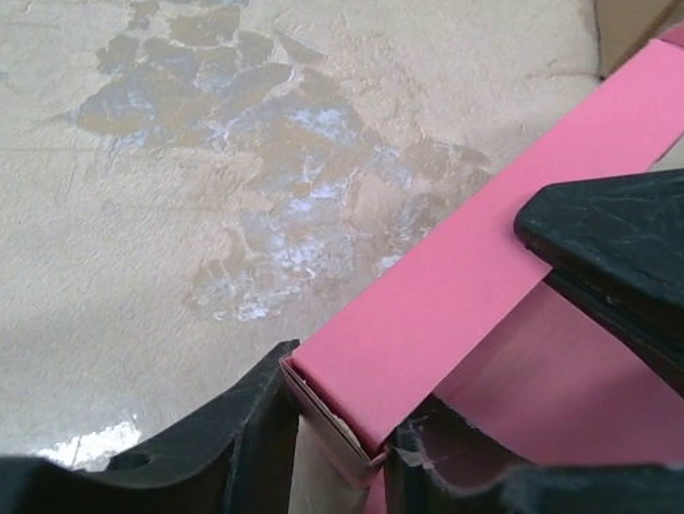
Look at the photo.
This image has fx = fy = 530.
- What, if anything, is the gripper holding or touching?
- The gripper is touching a pink cardboard box.
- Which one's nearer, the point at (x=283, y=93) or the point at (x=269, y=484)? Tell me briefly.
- the point at (x=269, y=484)
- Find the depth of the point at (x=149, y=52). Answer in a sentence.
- It's about 8.5 inches away.
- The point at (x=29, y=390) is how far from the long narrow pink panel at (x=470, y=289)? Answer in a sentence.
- My estimate is 5.5 inches.
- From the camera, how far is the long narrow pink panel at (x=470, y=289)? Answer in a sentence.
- It's about 3.9 inches away.
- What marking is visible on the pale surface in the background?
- Irregular, worn greyish-brown patches
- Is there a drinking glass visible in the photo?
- No, there is not.
